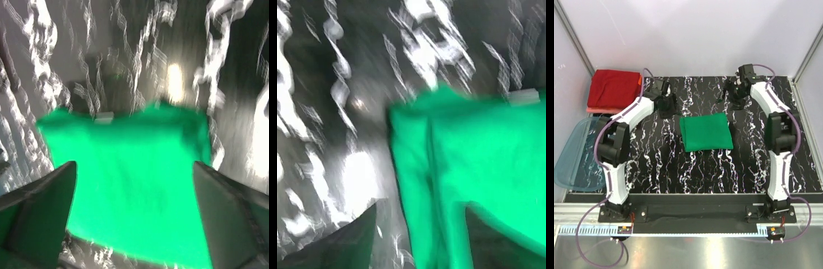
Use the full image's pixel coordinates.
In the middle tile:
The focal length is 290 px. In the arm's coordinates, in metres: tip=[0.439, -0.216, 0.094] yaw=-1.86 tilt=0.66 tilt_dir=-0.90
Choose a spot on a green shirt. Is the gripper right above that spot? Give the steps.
Green shirt: at (525, 174)
Going straight down, the gripper lands at: (379, 162)
Gap right in the picture ≈ 0.110 m
Gap up in the picture ≈ -0.011 m
Picture right, in the arm's axes = (cos(yaw), sin(yaw)) = (cos(-1.86), sin(-1.86)) = (-0.285, -0.958)
Picture up, in the arm's axes = (-sin(yaw), cos(yaw)) = (0.958, -0.285)
Move = gap right × picture right + gap up × picture up = 0.110 × (-0.285, -0.958) + (-0.011) × (0.958, -0.285) = (-0.042, -0.102) m
Goal = tip + move = (0.439, -0.216) + (-0.042, -0.102) = (0.397, -0.318) m
Length of the move = √((-0.042)² + (-0.102)²) = 0.110 m
Lined up (within 0.02 m)? 0.110 ≥ 0.02, so no
